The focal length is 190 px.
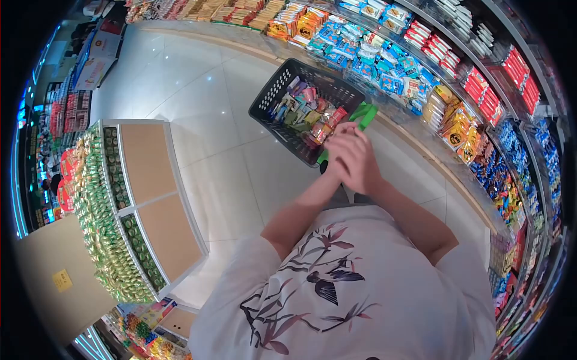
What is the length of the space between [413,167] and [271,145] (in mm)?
1111

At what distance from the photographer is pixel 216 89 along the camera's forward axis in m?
1.378

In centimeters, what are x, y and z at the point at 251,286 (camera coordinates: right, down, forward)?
(-5.1, 12.1, 18.8)

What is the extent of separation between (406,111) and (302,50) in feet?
1.966

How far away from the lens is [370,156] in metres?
0.343

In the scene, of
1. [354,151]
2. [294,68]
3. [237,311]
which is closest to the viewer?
[237,311]

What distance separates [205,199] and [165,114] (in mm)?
1058

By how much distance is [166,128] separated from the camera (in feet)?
4.942

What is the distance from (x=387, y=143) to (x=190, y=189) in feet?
5.834

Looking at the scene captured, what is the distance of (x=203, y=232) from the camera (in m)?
1.657

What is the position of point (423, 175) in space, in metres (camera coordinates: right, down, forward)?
(0.991, -0.058, 1.178)

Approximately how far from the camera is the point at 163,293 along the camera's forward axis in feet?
3.475

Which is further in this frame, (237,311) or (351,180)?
(351,180)

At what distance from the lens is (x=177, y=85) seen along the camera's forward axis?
4.873 ft

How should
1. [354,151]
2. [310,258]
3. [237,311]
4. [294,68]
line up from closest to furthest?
[237,311]
[310,258]
[354,151]
[294,68]

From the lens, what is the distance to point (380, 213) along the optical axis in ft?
1.261

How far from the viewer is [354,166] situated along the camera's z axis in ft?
1.120

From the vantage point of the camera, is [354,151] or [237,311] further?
[354,151]

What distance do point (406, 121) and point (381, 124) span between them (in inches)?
14.43

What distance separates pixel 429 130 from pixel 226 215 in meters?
1.642

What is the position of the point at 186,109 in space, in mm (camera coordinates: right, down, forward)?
(-1058, -715, 1464)

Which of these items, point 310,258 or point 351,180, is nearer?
point 310,258

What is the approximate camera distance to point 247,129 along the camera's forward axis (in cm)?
135.9
